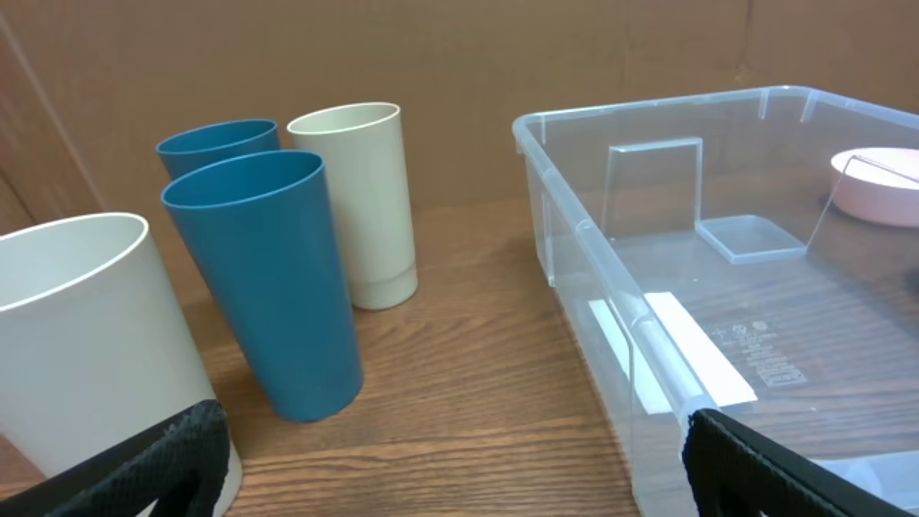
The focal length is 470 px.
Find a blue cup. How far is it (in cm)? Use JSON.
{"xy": [247, 206], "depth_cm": 23.1}
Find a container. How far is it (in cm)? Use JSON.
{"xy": [738, 295], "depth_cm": 38.2}
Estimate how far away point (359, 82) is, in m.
0.54
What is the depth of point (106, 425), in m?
0.20
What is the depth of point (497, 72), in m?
0.55
